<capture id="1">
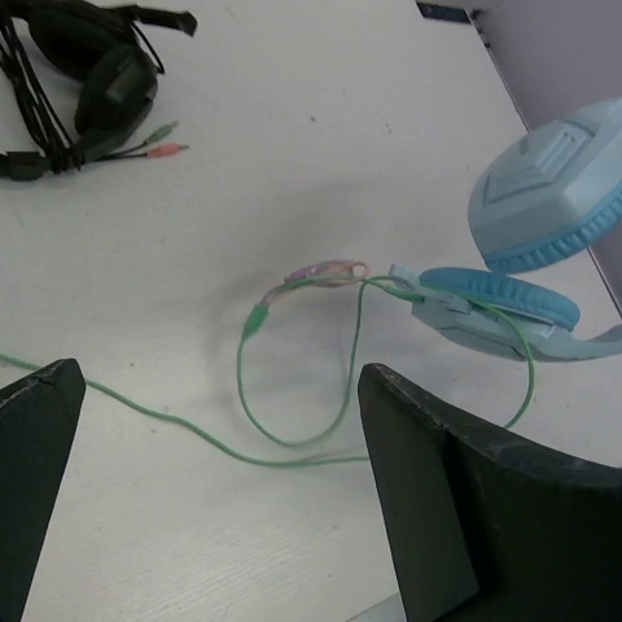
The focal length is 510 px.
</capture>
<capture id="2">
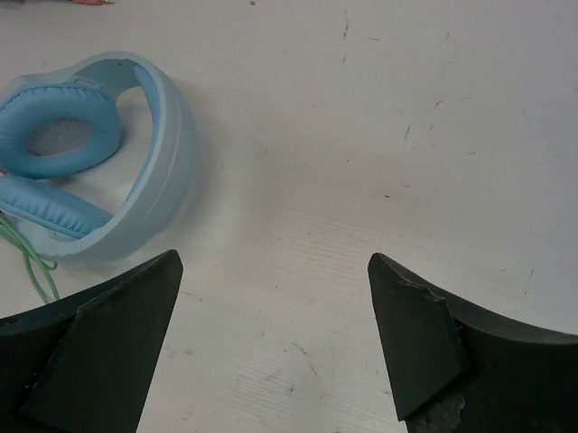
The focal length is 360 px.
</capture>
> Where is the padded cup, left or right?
left
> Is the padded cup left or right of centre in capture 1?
right
